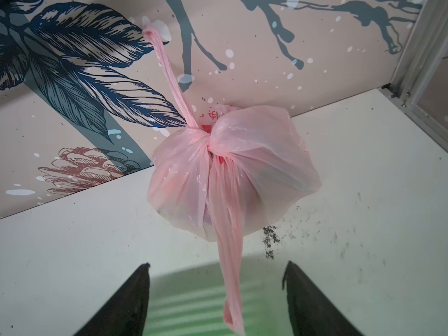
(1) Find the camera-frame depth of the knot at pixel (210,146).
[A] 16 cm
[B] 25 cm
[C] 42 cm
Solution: B
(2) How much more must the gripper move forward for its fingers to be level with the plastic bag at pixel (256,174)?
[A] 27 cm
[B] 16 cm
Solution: B
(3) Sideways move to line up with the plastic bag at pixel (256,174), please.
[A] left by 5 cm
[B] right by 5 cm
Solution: B
